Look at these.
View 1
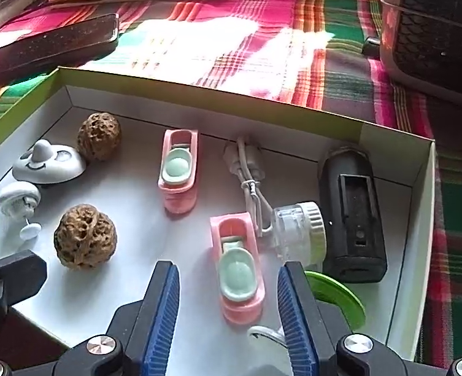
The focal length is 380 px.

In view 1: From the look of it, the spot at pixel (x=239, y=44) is 11.9 in from the camera.
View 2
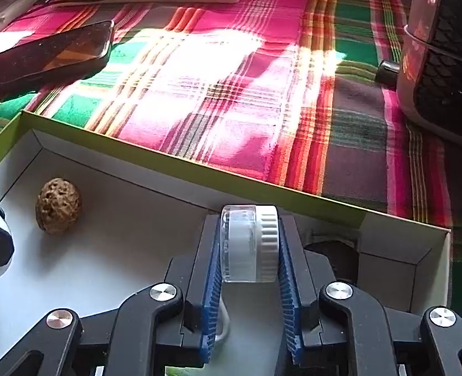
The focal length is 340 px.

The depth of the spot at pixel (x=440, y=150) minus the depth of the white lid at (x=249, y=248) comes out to 3.0 in.
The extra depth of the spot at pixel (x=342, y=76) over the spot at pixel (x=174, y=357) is 6.3 in.
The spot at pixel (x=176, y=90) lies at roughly 9.1 in from the camera.
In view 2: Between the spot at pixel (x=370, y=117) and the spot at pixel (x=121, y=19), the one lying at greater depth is the spot at pixel (x=121, y=19).
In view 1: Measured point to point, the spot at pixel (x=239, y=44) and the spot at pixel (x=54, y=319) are 9.8 in apart.
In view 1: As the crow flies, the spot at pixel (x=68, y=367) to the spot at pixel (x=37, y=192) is 5.4 in.
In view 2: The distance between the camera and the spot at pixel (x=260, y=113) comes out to 8.4 in.
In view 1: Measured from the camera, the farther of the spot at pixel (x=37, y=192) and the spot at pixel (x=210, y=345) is the spot at pixel (x=37, y=192).
